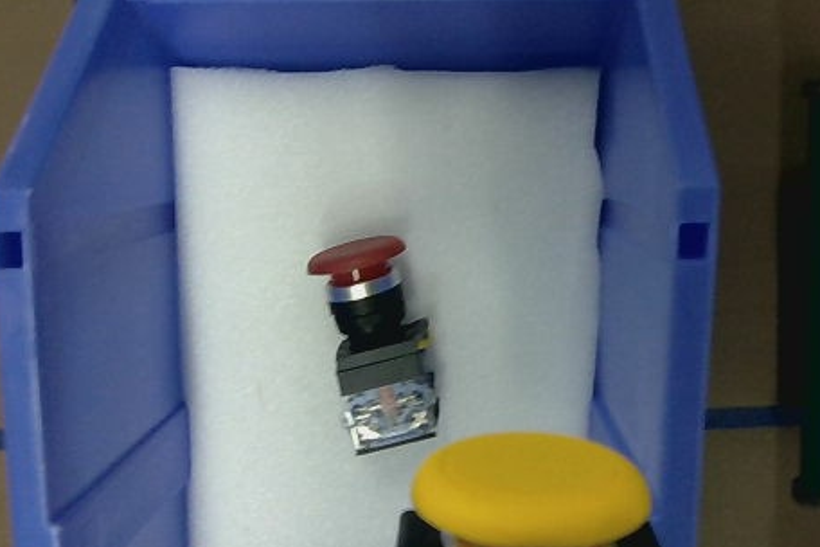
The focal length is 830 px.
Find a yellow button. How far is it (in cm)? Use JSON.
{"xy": [540, 492], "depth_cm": 13.9}
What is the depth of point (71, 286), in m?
0.26
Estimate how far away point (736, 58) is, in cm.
36.0
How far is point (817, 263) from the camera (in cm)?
31.0
